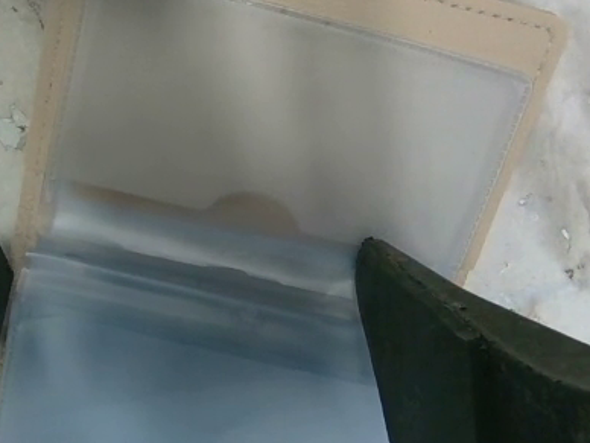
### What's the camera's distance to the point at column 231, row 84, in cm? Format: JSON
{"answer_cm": 14.2}

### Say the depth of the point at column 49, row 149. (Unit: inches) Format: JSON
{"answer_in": 5.6}

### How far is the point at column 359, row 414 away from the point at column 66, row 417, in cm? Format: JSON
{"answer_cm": 7.1}

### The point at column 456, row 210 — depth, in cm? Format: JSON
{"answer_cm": 15.7}

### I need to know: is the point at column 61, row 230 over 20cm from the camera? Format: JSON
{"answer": false}

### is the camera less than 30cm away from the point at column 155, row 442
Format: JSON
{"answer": true}

